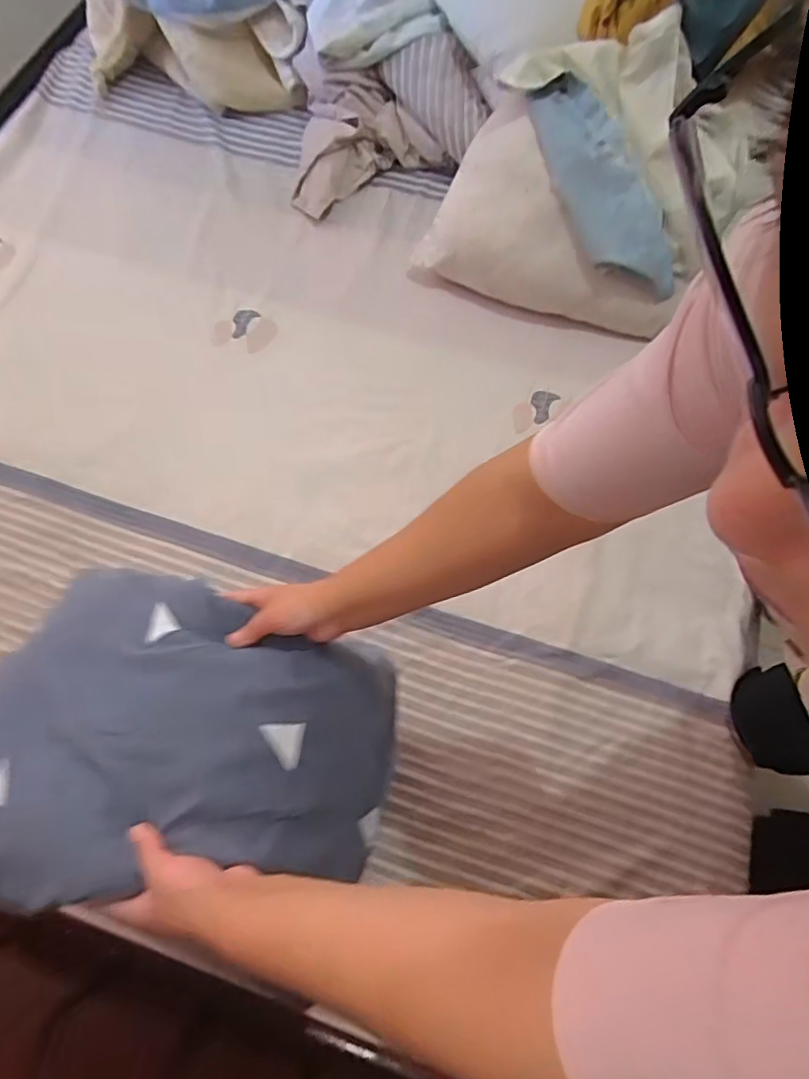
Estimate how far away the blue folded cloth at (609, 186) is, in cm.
95.3
